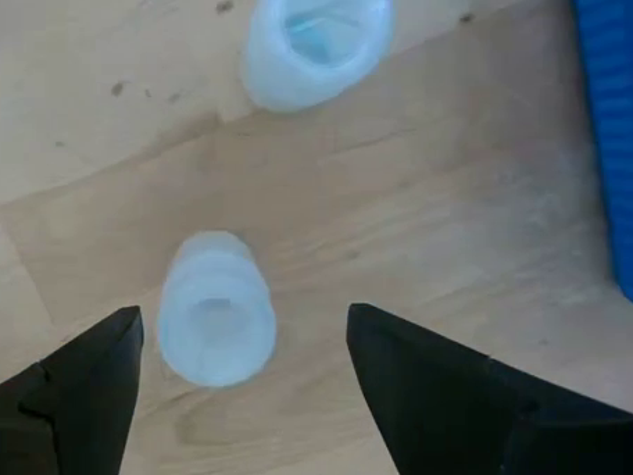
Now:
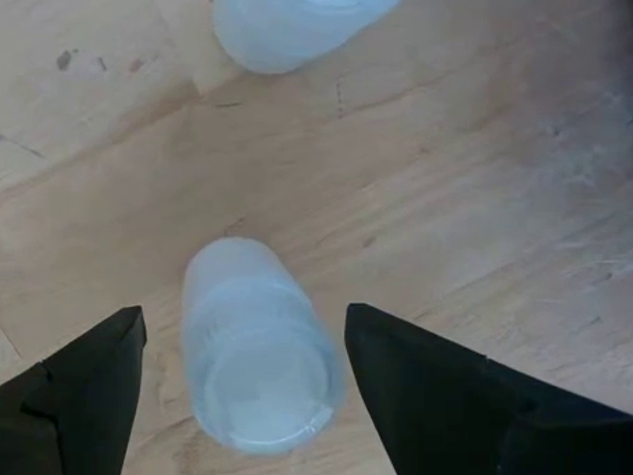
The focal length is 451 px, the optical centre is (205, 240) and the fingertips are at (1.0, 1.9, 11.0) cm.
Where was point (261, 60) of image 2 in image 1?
[272, 102]
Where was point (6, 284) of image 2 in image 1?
[51, 263]
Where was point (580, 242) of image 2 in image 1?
[532, 273]
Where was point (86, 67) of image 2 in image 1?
[135, 95]
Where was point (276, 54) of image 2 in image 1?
[284, 100]
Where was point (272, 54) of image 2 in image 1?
[281, 100]
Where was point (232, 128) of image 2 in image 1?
[247, 153]
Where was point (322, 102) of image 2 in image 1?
[321, 138]
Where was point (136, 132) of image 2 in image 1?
[170, 149]
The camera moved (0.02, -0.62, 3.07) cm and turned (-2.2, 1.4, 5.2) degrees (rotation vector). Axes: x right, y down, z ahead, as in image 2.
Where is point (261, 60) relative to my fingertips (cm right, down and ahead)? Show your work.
Match in image 1: (272, 102)
Lens distortion: small
Corrected for the turn = (272, 102) rotated by (2.2, -1.4, -5.2) degrees = (248, 78)
Parallax in y = 78 − 60 = 18 px
Pixels from centre = 78 − 240 = -162 px
Depth = (focal length × move down − pixels from centre × move ahead) / parallax = (451 × (-0.62) − (-162) × 3.07) / 18 = (-279.62 − (-497.34)) / 18 = 217.72 / 18 = 12.1 cm
Right of the camera = (x − centre x) × depth / focal length = (261 − 205) × 12.1 / 451 = 1.5 cm
Down from the camera = (y − centre y) × depth / focal length = (60 − 240) × 12.1 / 451 = -4.8 cm
From the fingertips = (right, down, depth) − fingertips = (1.5, -4.8, 12.1) − (1.0, 1.9, 11.0) = (0.5, -6.7, 1.1) cm
Is that point where the fingertips would close? no
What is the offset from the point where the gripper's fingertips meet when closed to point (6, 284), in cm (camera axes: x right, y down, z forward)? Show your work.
Match in image 1: (51, 263)
Lens distortion: small
Corrected for the turn = (51, 263) rotated by (2.2, -1.4, -5.2) degrees = (41, 260)
Parallax in x = 41 − 6 = 35 px
Pixels from centre = 41 − 205 = -164 px
Depth = (focal length × move right − pixels from centre × move ahead) / parallax = (451 × 0.02 − (-164) × 3.07) / 35 = (9.02 − (-503.48)) / 35 = 512.5 / 35 = 14.6 cm
Right of the camera = (x − centre x) × depth / focal length = (6 − 205) × 14.6 / 451 = -6.4 cm
Down from the camera = (y − centre y) × depth / focal length = (284 − 240) × 14.6 / 451 = 1.4 cm
From the fingertips = (right, down, depth) − fingertips = (-6.4, 1.4, 14.6) − (1.0, 1.9, 11.0) = (-7.4, -0.5, 3.6) cm
Is that point where the fingertips would close? no
